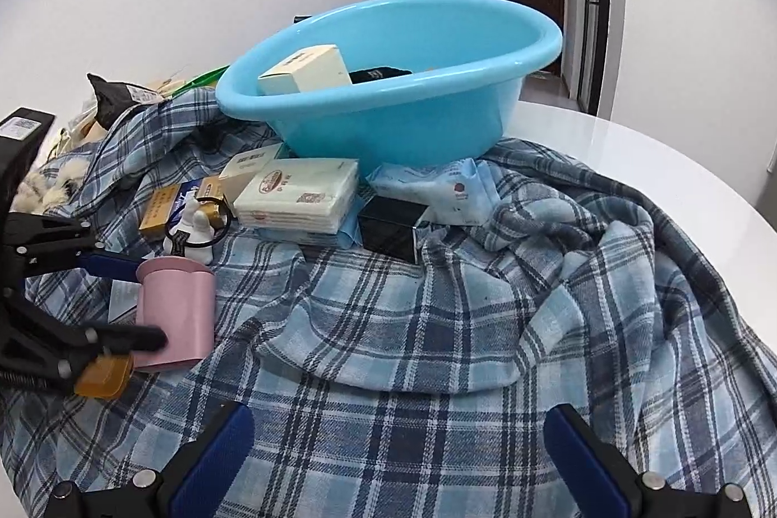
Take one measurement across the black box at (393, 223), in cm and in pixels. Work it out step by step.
Actual span ≈ 3.6 cm
Edges: (384, 254), (401, 201)
Apparent span = √((401 − 384)² + (254 − 201)²) = 56 px
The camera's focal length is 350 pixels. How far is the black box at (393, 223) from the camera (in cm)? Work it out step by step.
Depth = focal length × actual span / apparent span = 350 × 3.6 / 56 = 22.5 cm
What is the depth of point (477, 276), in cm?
18.2
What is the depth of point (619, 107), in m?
1.068
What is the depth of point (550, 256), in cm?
19.2
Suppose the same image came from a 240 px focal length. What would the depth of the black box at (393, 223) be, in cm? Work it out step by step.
Depth = focal length × actual span / apparent span = 240 × 3.6 / 56 = 15.4 cm
